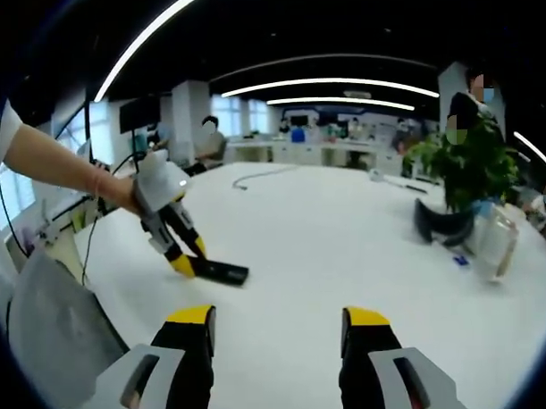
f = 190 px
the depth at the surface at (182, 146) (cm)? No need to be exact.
302 centimetres.
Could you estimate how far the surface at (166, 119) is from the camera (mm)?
3175 millimetres.
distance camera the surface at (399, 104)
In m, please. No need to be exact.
3.51 metres.
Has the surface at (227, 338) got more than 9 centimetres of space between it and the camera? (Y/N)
Y.
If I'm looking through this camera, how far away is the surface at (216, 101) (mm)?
4095 millimetres.
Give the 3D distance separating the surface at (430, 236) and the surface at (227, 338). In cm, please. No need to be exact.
45 centimetres.
